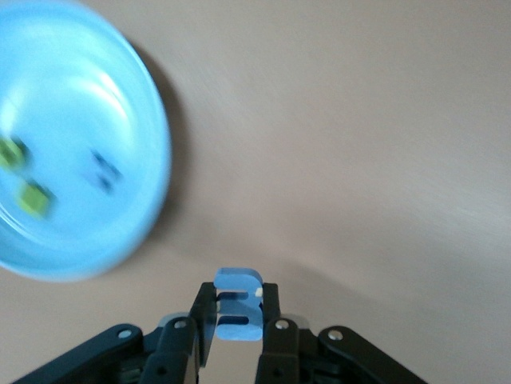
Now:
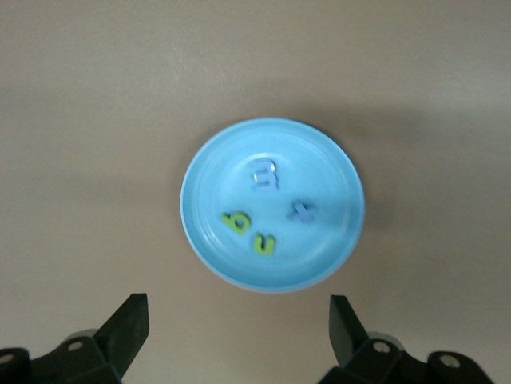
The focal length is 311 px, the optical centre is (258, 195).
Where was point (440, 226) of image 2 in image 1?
[278, 267]
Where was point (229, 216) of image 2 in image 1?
[2, 140]
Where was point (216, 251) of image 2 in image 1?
out of view
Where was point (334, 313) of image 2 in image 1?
on the gripper
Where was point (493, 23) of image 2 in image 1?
out of view
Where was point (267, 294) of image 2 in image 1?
[25, 277]
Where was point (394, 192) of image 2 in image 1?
[228, 191]
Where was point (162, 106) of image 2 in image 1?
out of view
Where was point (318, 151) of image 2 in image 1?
[137, 89]
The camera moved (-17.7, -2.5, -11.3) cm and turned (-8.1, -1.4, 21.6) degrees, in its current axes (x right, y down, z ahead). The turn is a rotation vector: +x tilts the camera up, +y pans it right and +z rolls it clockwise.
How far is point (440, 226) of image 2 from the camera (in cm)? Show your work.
Match in image 1: (278, 267)
Lens distortion: small
Corrected for the turn = (278, 267) rotated by (8.1, 1.4, -21.6) degrees = (302, 209)
Parallax in x = 302 - 440 = -138 px
Pixels from centre = 302 - 258 = 44 px
Depth = (focal length * move right - pixels from centre * move ahead) / parallax = (311 * (-17.7) - 44 * (-11.3)) / (-138) = (-5504.7 - (-497.2)) / (-138) = -5007.5 / (-138) = 36.3 cm
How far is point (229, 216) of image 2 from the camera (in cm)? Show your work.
Match in image 1: (2, 140)
Lens distortion: small
Corrected for the turn = (2, 140) rotated by (8.1, 1.4, -21.6) degrees = (1, 194)
Parallax in x = 1 - 229 = -228 px
Pixels from centre = 1 - 258 = -257 px
Depth = (focal length * move right - pixels from centre * move ahead) / parallax = (311 * (-17.7) - (-257) * (-11.3)) / (-228) = (-5504.7 - 2904.1) / (-228) = -8408.8 / (-228) = 36.9 cm
